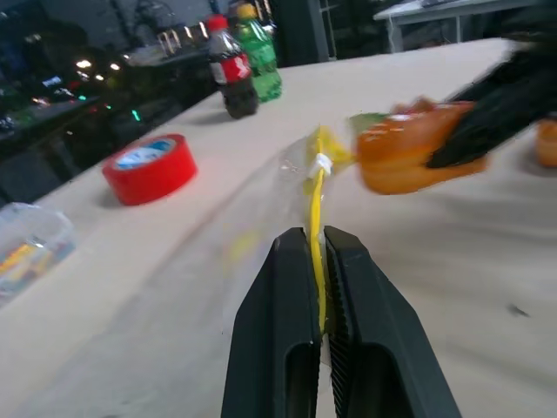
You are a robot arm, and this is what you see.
the spot at (157, 405) camera range: 19 cm
range to the spot at (278, 296): 7 cm
measured depth of the spot at (206, 222): 34 cm
the spot at (126, 300) depth from viewpoint: 27 cm
the spot at (138, 210) range from camera: 41 cm
Distance (the spot at (157, 405), the spot at (138, 210)): 26 cm
the spot at (353, 281) z distance from camera: 7 cm
